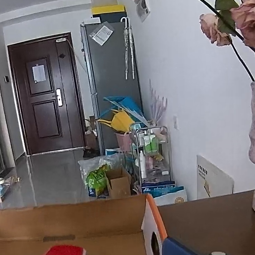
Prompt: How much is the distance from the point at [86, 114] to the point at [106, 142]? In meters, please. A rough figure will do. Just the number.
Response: 1.8

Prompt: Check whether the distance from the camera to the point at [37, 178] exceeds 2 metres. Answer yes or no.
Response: Yes.

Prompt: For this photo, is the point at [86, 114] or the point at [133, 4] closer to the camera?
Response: point at [133, 4]

